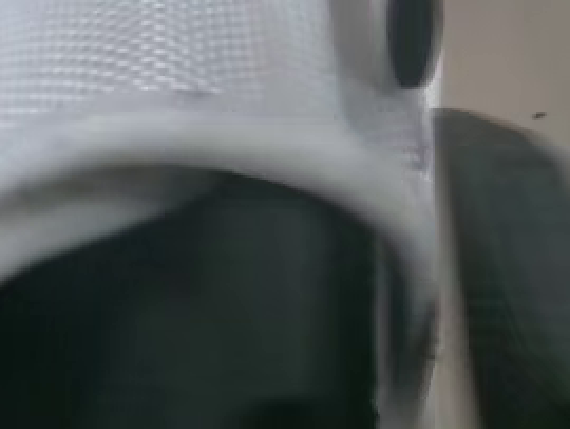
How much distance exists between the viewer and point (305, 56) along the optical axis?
8.2 centimetres

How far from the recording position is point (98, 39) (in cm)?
8.3

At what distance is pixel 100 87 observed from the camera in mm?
76

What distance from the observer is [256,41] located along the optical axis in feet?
0.266

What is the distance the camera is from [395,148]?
0.081 meters

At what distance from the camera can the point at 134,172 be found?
0.237 feet

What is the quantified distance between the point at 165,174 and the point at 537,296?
0.032 meters

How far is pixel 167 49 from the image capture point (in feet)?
0.259

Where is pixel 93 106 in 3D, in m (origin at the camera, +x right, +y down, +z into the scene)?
(-0.017, -0.010, 0.074)

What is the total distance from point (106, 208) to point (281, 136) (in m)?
0.017

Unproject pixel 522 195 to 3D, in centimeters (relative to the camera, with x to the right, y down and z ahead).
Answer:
(2.1, -0.2, 7.5)

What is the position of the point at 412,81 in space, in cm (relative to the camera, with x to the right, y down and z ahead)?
(1.4, -1.5, 9.3)

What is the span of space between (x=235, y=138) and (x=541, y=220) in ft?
0.088

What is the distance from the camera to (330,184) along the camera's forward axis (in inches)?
2.87

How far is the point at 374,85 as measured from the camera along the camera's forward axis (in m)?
0.085
